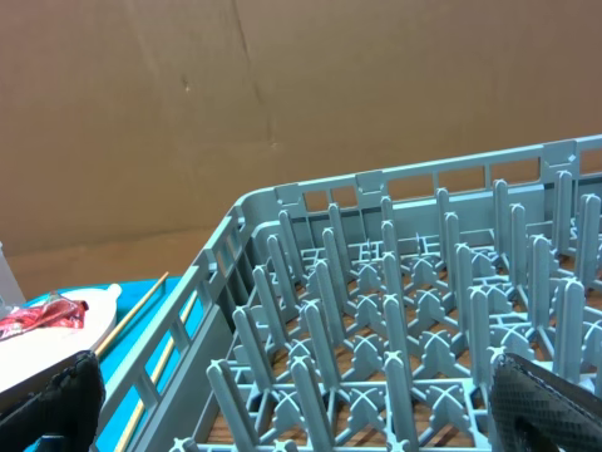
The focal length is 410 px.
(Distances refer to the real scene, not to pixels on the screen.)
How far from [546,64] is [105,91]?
613 millimetres

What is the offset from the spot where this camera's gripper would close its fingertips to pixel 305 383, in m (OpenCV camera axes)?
(0.004, 0.059, 0.146)

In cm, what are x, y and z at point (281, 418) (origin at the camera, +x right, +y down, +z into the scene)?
(-1.4, 13.8, 29.1)

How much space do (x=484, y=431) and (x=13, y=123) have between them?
2.602ft

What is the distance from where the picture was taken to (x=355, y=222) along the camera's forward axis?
0.48 meters

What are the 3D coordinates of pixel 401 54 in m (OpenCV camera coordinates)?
(0.131, -0.222, 0.526)

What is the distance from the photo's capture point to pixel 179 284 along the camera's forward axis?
1.067ft

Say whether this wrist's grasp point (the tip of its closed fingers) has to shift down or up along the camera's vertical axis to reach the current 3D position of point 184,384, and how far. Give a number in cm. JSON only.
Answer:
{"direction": "down", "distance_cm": 8.1}

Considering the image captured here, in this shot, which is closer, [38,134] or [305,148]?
[305,148]

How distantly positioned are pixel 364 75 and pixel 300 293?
11.94 inches

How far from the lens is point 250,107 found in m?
0.59

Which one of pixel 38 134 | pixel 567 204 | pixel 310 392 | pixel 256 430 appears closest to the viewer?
pixel 310 392

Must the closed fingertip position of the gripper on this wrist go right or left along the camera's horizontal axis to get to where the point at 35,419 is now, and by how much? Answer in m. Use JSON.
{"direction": "left", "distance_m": 0.046}

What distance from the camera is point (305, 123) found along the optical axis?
1.939ft

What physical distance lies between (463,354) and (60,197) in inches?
28.18

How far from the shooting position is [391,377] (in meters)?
0.22

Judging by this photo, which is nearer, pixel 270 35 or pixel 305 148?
pixel 270 35

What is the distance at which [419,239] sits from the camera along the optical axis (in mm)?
466

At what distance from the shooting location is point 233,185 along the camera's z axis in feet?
2.16

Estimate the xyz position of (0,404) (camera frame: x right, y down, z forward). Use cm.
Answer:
(-5.0, 3.0, 6.6)

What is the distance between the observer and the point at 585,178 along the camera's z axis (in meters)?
0.42

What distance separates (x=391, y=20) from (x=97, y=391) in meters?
0.54

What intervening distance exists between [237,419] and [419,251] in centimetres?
27.4

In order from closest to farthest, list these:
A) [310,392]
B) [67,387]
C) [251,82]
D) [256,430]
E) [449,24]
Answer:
[67,387], [310,392], [256,430], [449,24], [251,82]

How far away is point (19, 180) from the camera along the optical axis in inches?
28.80

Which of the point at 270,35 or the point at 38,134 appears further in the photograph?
the point at 38,134

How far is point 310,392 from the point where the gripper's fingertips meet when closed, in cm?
16.1
